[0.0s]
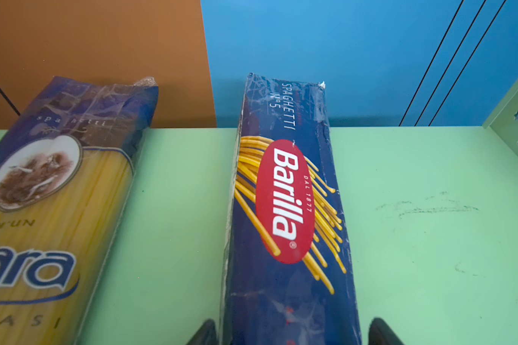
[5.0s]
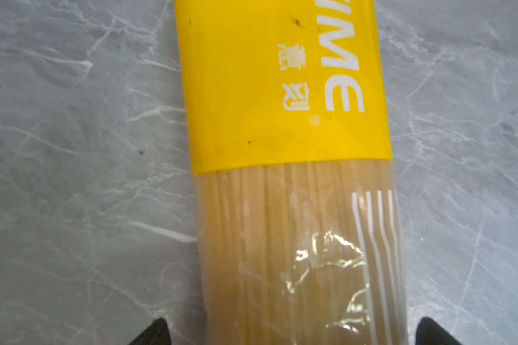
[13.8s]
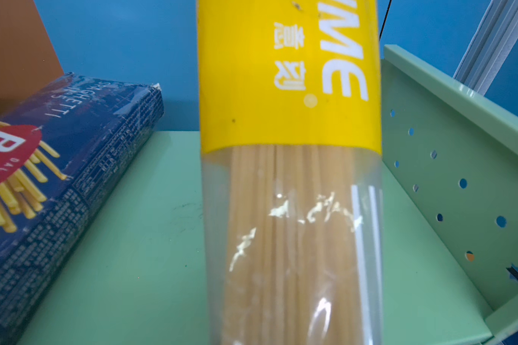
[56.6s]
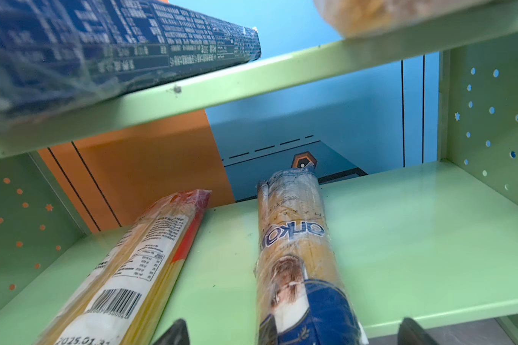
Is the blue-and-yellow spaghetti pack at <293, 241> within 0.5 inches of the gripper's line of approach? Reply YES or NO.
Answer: NO.
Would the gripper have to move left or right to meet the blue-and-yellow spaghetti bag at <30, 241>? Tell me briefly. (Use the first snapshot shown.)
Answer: Left for the blue-and-yellow spaghetti bag at <30, 241>.
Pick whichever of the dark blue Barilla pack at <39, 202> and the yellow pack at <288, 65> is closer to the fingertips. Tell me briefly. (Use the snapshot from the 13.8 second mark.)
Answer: The yellow pack is nearest.
